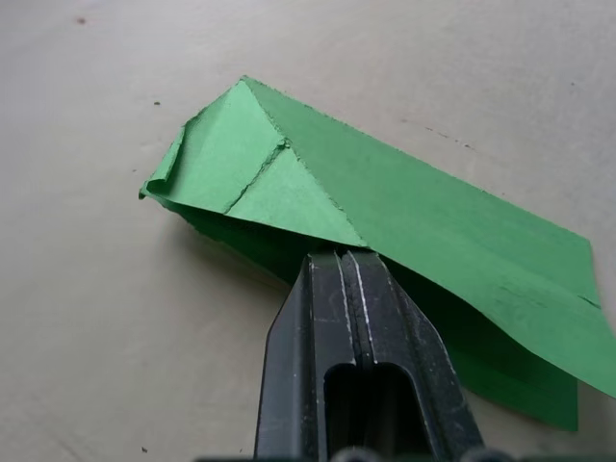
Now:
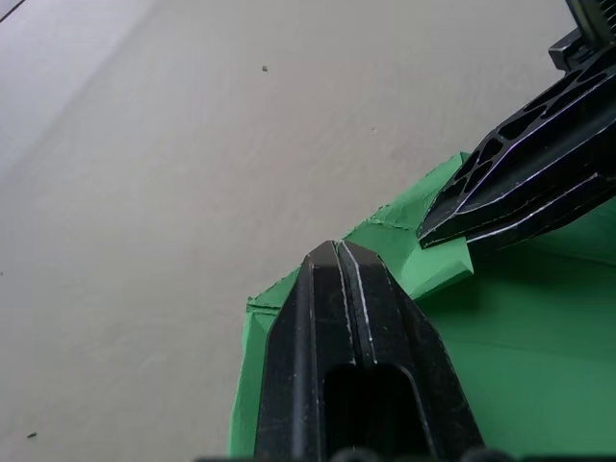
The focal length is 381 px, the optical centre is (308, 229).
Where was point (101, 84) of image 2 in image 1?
out of view
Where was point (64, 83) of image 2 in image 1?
out of view
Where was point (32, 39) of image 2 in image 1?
out of view
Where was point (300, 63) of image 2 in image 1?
out of view
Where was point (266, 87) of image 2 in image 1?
out of view
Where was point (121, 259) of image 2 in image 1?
[227, 31]
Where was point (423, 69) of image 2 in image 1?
out of view
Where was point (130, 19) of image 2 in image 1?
out of view
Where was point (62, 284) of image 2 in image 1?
[183, 33]
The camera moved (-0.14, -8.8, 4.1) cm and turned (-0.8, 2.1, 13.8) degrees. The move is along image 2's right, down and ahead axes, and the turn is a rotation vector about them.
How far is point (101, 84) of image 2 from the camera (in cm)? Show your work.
Same point in image 1: out of view, so can't triangulate
Estimated depth ≈ 16.0 cm
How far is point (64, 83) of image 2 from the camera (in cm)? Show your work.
Same point in image 1: out of view, so can't triangulate
Estimated depth ≈ 16.0 cm
